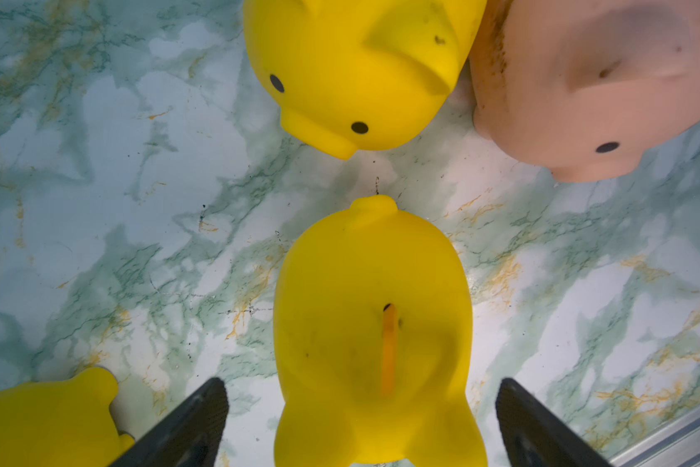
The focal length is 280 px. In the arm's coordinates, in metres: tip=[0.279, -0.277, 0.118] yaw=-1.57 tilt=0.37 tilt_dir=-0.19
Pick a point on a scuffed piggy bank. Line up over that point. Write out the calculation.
Scuffed piggy bank: pixel (357, 65)
Spot straight below the gripper: (355, 387)
Gap right in the picture ≈ 0.002 m
Gap up in the picture ≈ 0.104 m
Picture right, in the arm's axes = (cos(yaw), sin(yaw)) = (cos(-1.57), sin(-1.57)) = (0.001, -1.000)
Picture up, in the arm's axes = (-sin(yaw), cos(yaw)) = (1.000, 0.001)
Move = gap right * picture right + gap up * picture up = 0.002 * (0.001, -1.000) + 0.104 * (1.000, 0.001) = (0.104, -0.002) m
Goal = tip + move = (0.279, -0.277) + (0.104, -0.002) = (0.383, -0.279) m
Distance to move = sqrt(0.104^2 + (-0.002)^2) = 0.104 m
Lined up before moving (within 0.02 m)? 0.104 >= 0.02, so no
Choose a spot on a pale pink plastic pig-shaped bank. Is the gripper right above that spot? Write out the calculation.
Pale pink plastic pig-shaped bank: pixel (596, 77)
Spot straight below the gripper: (355, 387)
Gap right in the picture ≈ 0.085 m
Gap up in the picture ≈ 0.101 m
Picture right, in the arm's axes = (cos(yaw), sin(yaw)) = (cos(-1.57), sin(-1.57)) = (0.001, -1.000)
Picture up, in the arm's axes = (-sin(yaw), cos(yaw)) = (1.000, 0.001)
Move = gap right * picture right + gap up * picture up = 0.085 * (0.001, -1.000) + 0.101 * (1.000, 0.001) = (0.101, -0.085) m
Goal = tip + move = (0.279, -0.277) + (0.101, -0.085) = (0.380, -0.362) m
Distance to move = sqrt(0.101^2 + (-0.085)^2) = 0.132 m
Lined up (within 0.02 m)? 0.132 >= 0.02, so no
